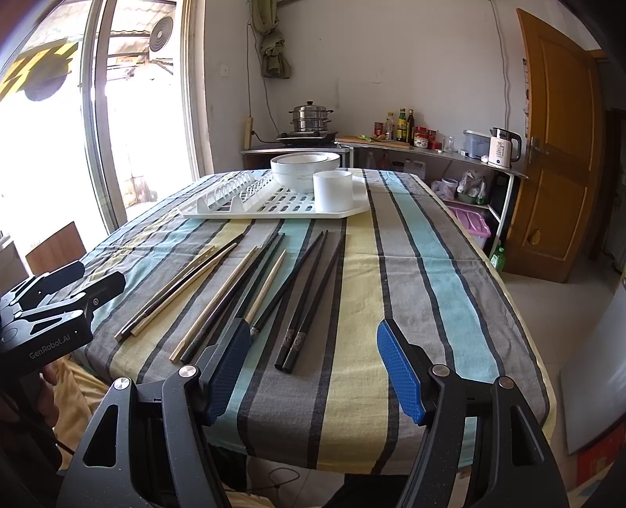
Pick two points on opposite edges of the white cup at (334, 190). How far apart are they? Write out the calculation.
Real size: about 6.4 cm
Edge pixels: (314, 192), (352, 190)
Apparent size = sqrt((352 - 314)^2 + (192 - 190)^2) = 38 px
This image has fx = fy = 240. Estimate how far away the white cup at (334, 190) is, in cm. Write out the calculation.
Depth = focal length * real size / apparent size = 240 * 6.4 / 38 = 40.4 cm
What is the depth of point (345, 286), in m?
0.259
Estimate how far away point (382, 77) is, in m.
1.299
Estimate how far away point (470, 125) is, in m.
1.225
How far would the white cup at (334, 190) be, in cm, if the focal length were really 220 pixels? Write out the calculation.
Depth = focal length * real size / apparent size = 220 * 6.4 / 38 = 37.1 cm
